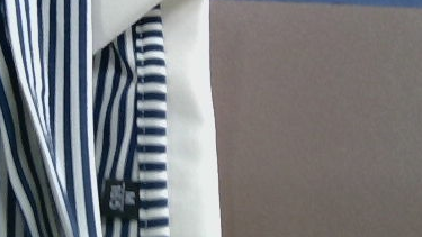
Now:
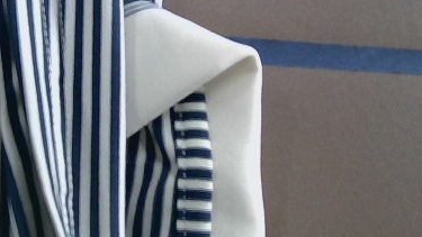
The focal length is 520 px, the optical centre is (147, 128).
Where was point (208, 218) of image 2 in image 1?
[163, 116]
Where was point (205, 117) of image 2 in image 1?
[161, 34]
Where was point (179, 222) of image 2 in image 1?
[139, 120]
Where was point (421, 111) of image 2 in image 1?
[360, 37]
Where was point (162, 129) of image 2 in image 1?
[125, 47]
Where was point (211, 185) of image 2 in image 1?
[164, 88]
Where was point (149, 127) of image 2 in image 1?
[115, 46]
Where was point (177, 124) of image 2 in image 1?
[137, 41]
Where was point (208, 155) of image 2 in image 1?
[162, 63]
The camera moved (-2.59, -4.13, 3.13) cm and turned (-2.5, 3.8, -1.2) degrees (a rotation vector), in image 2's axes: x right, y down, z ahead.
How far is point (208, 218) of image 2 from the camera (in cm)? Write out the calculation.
In image 1: (163, 116)
Lens distortion: small
Without the rotation = (163, 116) rotated by (2.5, -3.8, 1.2) degrees = (129, 93)
Disparity in y = 93 - 218 = -125 px
Pixels from centre = 93 - 128 = -35 px
Depth = (focal length * move down - pixels from centre * move ahead) / disparity = (520 * (-4.13) - (-35) * 3.13) / (-125) = (-2147.6 - (-109.55)) / (-125) = -2038.05 / (-125) = 16.3 cm
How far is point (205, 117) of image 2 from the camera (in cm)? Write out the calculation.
In image 1: (161, 34)
Lens distortion: small
Without the rotation = (161, 34) rotated by (2.5, -3.8, 1.2) degrees = (129, 10)
Disparity in y = 10 - 117 = -107 px
Pixels from centre = 10 - 128 = -118 px
Depth = (focal length * move down - pixels from centre * move ahead) / disparity = (520 * (-4.13) - (-118) * 3.13) / (-107) = (-2147.6 - (-369.34)) / (-107) = -1778.26 / (-107) = 16.6 cm
